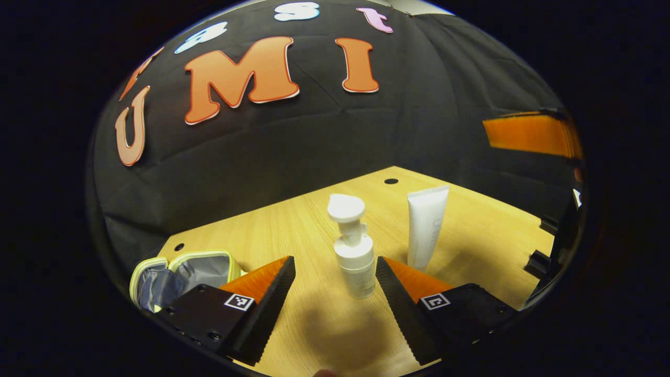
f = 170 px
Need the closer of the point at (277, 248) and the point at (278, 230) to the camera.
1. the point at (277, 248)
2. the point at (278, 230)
1. the point at (277, 248)
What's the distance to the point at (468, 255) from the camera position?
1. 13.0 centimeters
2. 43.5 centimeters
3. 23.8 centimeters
3. 23.8 centimeters
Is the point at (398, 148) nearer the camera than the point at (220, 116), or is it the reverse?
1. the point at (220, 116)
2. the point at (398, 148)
1. the point at (220, 116)
